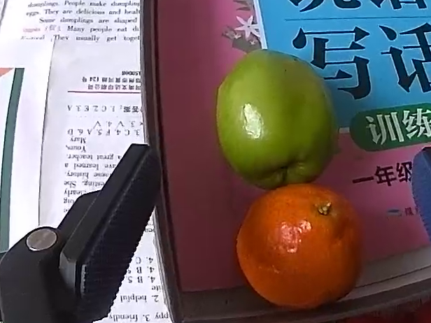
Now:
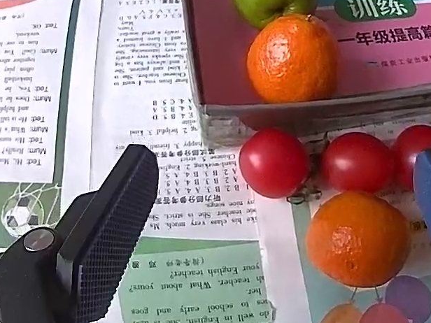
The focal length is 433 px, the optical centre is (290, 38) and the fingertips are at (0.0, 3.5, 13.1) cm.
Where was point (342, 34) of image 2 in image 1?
[359, 171]
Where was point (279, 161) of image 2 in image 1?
out of view
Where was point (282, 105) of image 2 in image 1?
[283, 309]
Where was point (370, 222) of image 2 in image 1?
out of view
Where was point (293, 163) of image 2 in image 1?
out of view
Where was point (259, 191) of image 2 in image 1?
out of view
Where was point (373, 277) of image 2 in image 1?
out of view
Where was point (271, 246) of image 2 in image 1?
out of view
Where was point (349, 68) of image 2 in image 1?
[366, 224]
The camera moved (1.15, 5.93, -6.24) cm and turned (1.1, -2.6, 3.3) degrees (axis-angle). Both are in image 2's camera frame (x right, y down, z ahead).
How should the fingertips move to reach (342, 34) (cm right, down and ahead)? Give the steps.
Same point in image 1: (359, 171)
Lens distortion: small
Corrected for the turn = (359, 171) rotated by (-1.1, 2.6, -3.3) degrees = (388, 177)
Disparity in y = 177 - 34 = 143 px
Pixels from centre = 177 - 38 = 139 px
Depth = (focal length * move down - pixels from centre * move ahead) / disparity = (433 * 5.93 - 139 * (-6.24)) / 143 = (2567.69 - (-867.36)) / 143 = 3435.05 / 143 = 24.0 cm
Right of the camera = (x - centre x) * depth / focal length = (342 - 290) * 24.0 / 433 = 2.9 cm
Down from the camera = (y - centre y) * depth / focal length = (34 - 38) * 24.0 / 433 = -0.2 cm
Offset = (right, down, depth) - fingertips = (2.9, -0.2, 24.0) - (0.0, 3.5, 13.1) = (2.9, -3.7, 10.9) cm
Is that point where the fingertips would close? no
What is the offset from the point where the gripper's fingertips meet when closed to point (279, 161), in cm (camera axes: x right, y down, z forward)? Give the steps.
Same point in image 1: out of view, so can't triangulate
Depth by eye ≈ 17.0 cm
Right of the camera ≈ -0.4 cm
Down from the camera ≈ 5.0 cm
Offset = (right, down, depth) - fingertips = (-0.4, 5.0, 17.0) - (0.0, 3.5, 13.1) = (-0.4, 1.5, 3.9) cm
Is that point where the fingertips would close? no
